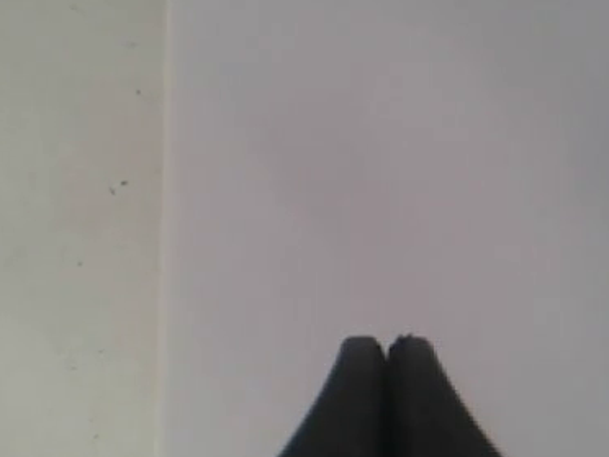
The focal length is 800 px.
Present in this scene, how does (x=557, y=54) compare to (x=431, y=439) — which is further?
(x=557, y=54)

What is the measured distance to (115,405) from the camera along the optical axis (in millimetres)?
164

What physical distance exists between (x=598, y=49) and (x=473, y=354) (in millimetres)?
68

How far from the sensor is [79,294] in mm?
159

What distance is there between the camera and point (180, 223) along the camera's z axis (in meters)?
0.159

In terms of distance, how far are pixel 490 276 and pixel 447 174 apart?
24 mm

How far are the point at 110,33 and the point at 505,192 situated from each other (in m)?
0.083

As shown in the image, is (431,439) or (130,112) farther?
(130,112)

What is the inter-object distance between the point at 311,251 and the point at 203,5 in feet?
0.170

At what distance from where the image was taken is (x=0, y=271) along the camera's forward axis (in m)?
0.157

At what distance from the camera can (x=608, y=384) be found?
0.173m

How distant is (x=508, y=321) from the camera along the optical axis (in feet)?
0.554

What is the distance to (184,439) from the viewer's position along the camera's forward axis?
167 mm

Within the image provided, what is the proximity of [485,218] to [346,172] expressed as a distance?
0.101ft

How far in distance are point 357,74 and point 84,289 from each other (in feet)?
0.219

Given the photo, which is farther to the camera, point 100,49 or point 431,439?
point 100,49

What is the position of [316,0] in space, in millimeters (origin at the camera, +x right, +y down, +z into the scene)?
(2, -44, 153)

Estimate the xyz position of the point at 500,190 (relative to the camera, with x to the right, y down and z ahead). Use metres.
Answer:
(0.040, -0.008, 0.164)

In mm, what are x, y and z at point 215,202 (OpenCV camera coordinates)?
(-17, -5, 159)

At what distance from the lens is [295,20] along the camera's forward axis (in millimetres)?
153

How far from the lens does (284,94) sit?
156 millimetres
